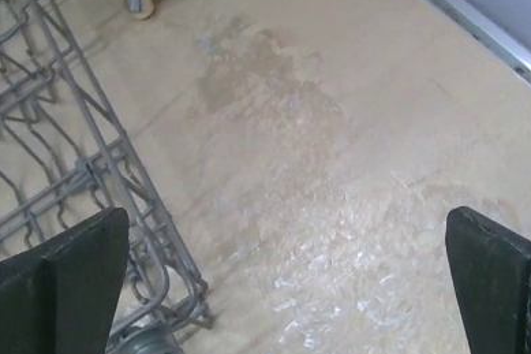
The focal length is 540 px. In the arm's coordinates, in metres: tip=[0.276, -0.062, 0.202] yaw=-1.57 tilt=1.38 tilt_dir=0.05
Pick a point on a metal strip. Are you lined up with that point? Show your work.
Metal strip: pixel (500, 53)
Where the gripper would land, going straight down: (372, 336)
Gap right in the image ≈ 0.106 m
Gap up in the image ≈ 0.189 m
Image right, in the arm's axes = (cos(yaw), sin(yaw)) = (cos(-1.57), sin(-1.57)) = (0.001, -1.000)
Image up, in the arm's axes = (-sin(yaw), cos(yaw)) = (1.000, 0.001)
Move = gap right × image right + gap up × image up = 0.106 × (0.001, -1.000) + 0.189 × (1.000, 0.001) = (0.189, -0.106) m
Target = tip + move = (0.276, -0.062) + (0.189, -0.106) = (0.465, -0.168) m
Length of the move = √(0.189² + (-0.106)²) = 0.217 m
Lined up (within 0.02 m)? 0.217 ≥ 0.02, so no
